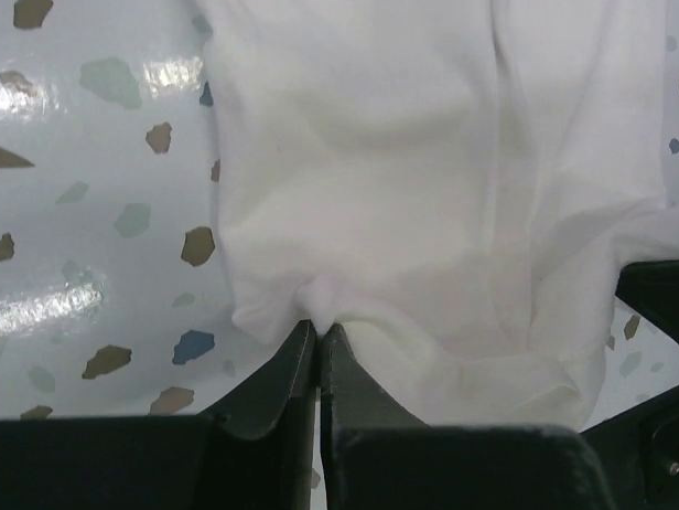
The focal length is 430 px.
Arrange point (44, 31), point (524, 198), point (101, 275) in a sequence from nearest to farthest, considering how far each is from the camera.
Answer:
point (44, 31) → point (101, 275) → point (524, 198)

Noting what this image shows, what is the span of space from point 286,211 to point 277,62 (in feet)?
0.18

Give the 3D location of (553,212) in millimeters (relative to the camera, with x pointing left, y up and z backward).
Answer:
(-108, 21, -215)

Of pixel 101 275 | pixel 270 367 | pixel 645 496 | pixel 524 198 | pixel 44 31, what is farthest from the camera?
pixel 645 496

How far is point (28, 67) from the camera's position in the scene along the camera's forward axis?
139 mm

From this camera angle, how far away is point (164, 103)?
0.15m

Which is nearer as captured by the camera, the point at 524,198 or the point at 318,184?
the point at 318,184

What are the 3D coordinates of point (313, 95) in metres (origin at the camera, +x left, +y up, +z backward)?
(0.010, 0.060, -0.163)

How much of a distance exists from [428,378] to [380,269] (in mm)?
50

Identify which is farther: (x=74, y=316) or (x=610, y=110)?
(x=610, y=110)

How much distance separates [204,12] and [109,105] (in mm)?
46

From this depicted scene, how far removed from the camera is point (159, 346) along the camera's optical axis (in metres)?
0.17

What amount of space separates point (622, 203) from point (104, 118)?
0.24 metres

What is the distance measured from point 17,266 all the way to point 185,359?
6.8 centimetres

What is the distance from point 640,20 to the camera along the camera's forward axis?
210 mm

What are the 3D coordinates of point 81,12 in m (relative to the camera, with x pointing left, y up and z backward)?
(0.084, 0.079, -0.140)

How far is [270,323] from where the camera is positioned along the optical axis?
182mm

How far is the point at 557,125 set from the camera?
0.21m

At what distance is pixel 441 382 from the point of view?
0.18m

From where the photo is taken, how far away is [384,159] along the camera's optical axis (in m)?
0.18

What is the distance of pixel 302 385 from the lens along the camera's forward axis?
9.0 cm

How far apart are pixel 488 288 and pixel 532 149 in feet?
0.23

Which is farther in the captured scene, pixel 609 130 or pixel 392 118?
pixel 609 130
